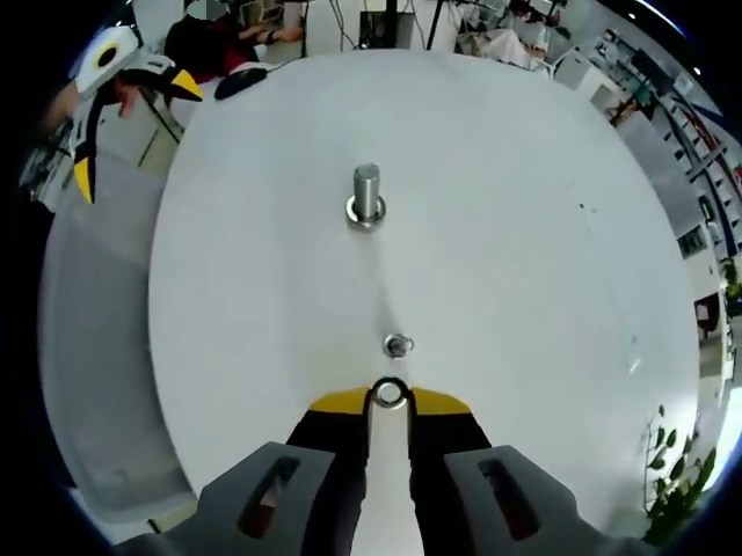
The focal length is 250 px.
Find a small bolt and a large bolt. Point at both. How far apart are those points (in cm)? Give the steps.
Small bolt: at (399, 344), depth ≈ 19.3 cm
Large bolt: at (368, 194), depth ≈ 17.8 cm
Offset across the image ≈ 11.9 cm
Depth offset = 19.3 − 17.8 = 1.5 cm
Distance = √(offset across the image² + depth offset²) = √(11.9² + 1.5²) = 12.0 cm
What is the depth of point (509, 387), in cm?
18.6
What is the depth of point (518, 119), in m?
0.302
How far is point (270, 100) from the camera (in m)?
0.281
